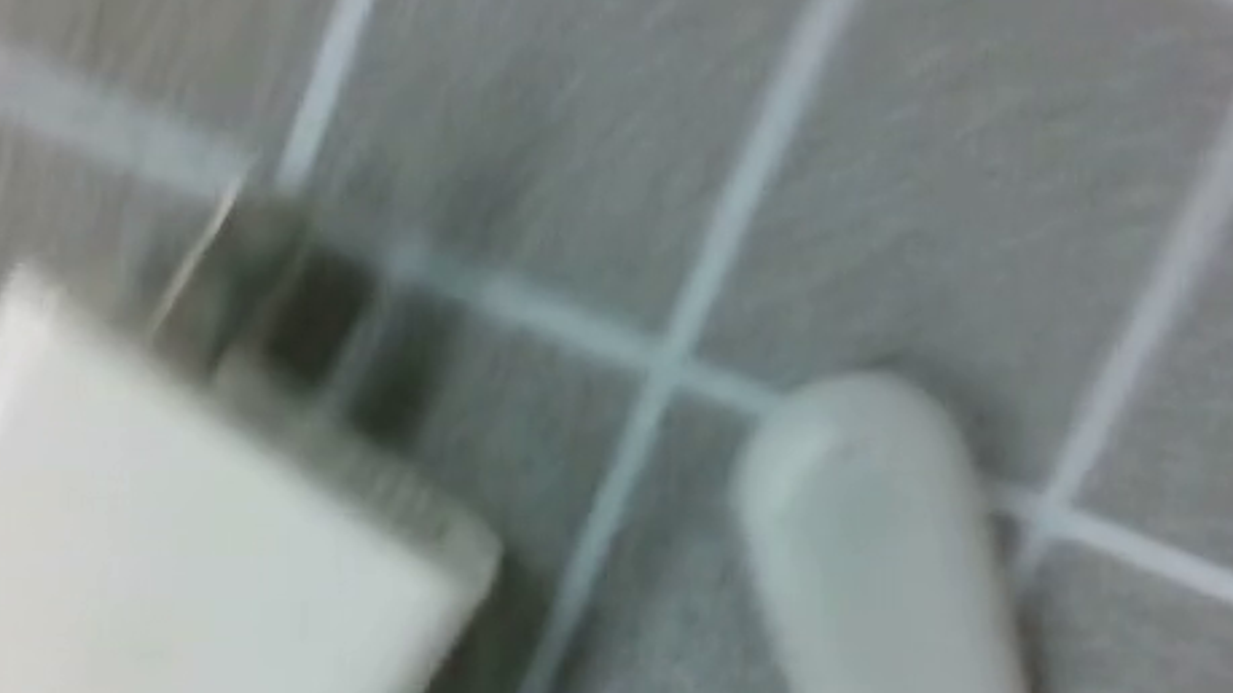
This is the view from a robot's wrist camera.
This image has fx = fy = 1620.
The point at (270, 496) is three centimetres above the work surface.
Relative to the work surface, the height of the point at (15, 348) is three centimetres.
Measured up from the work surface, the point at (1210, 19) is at zero centimetres.
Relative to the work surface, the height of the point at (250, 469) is three centimetres.
